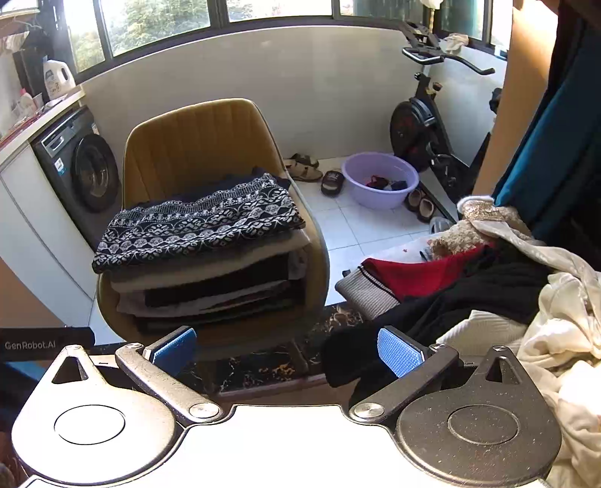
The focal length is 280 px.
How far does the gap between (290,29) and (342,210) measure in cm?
114.9

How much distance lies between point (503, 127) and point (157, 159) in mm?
1018

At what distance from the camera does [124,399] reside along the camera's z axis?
55 millimetres

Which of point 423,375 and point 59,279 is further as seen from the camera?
point 59,279

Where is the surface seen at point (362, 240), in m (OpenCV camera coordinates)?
(0.391, -0.111, 1.398)

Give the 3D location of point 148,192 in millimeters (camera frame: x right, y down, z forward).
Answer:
(-398, -206, 736)

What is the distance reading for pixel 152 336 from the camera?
62.2cm

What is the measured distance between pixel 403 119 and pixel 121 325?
177.8cm

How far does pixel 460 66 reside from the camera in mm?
1081

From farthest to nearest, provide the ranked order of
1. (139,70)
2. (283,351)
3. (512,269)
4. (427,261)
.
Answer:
(139,70), (283,351), (427,261), (512,269)

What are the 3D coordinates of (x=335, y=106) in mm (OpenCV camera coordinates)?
(332, -1031, 1641)

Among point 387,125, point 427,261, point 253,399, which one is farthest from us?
point 387,125

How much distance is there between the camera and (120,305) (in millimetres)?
564

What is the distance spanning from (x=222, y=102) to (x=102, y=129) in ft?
4.272

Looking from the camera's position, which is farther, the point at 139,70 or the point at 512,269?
the point at 139,70

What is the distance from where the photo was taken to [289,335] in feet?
2.179

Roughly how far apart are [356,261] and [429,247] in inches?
27.07

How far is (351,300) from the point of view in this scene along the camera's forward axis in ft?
1.899

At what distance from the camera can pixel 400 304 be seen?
51.9cm

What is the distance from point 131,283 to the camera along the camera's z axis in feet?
1.787

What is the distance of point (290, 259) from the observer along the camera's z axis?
59.9 cm

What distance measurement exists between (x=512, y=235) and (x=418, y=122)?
3.807 ft
